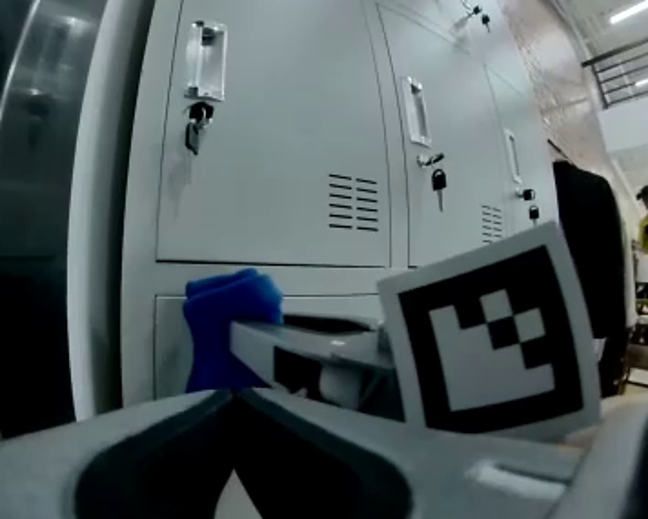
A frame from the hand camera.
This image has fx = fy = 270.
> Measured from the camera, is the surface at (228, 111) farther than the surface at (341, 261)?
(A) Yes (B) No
B
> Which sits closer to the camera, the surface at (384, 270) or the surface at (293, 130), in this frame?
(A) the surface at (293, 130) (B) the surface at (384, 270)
A
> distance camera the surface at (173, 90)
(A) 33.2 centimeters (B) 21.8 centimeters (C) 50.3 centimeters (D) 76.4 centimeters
B
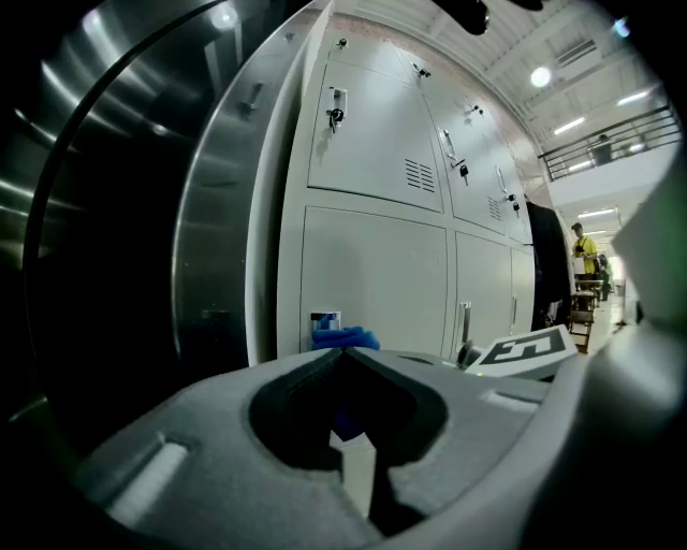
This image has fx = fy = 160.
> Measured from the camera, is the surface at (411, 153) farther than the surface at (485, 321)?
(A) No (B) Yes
A
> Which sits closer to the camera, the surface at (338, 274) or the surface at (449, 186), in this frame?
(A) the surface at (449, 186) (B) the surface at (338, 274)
B
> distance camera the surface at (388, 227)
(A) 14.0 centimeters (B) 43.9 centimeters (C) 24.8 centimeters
C
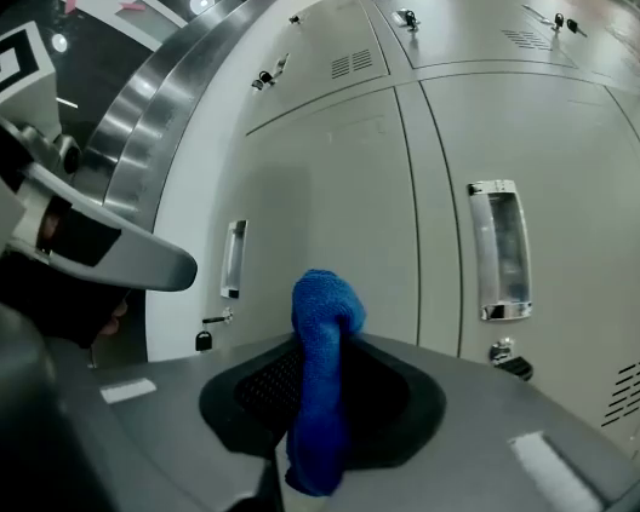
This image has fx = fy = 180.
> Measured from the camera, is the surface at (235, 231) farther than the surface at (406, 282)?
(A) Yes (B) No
A
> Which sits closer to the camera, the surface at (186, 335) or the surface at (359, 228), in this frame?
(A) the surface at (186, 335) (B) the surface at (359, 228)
B
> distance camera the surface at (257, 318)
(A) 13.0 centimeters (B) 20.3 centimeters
B
